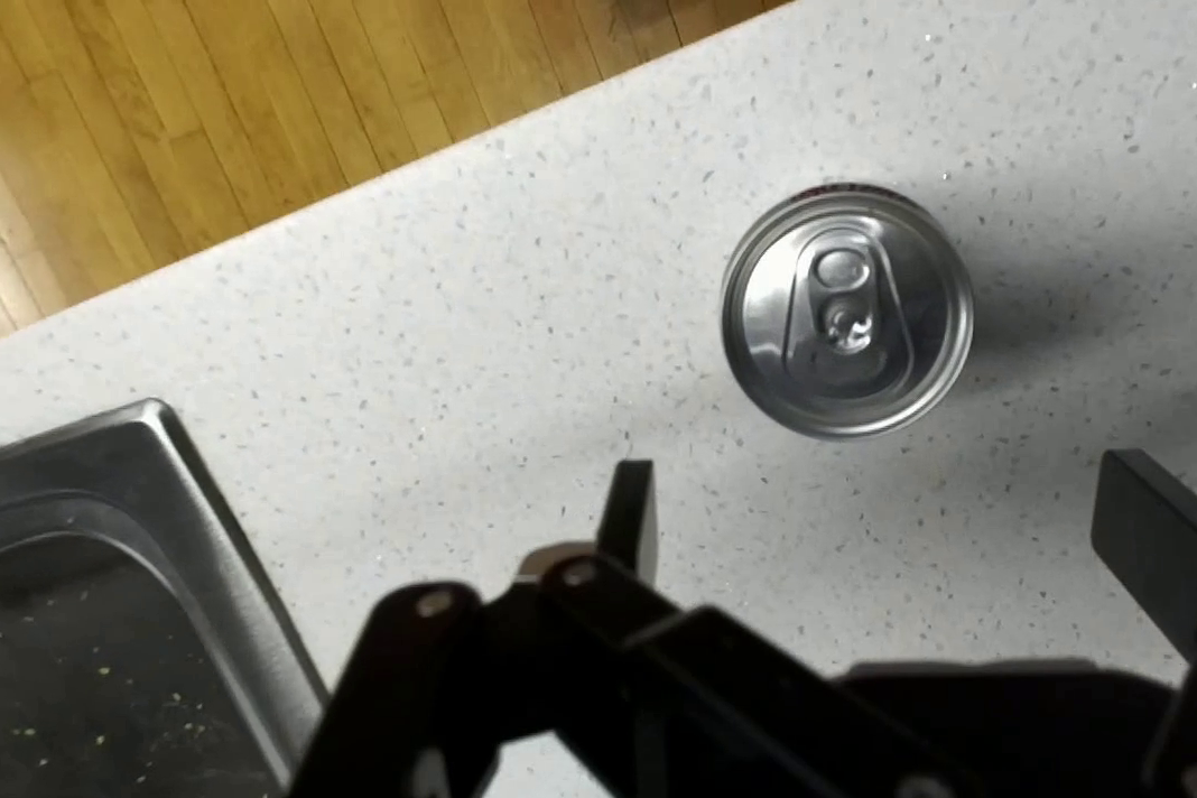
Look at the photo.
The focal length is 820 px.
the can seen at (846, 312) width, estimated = 5.4 cm
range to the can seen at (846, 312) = 17.6 cm
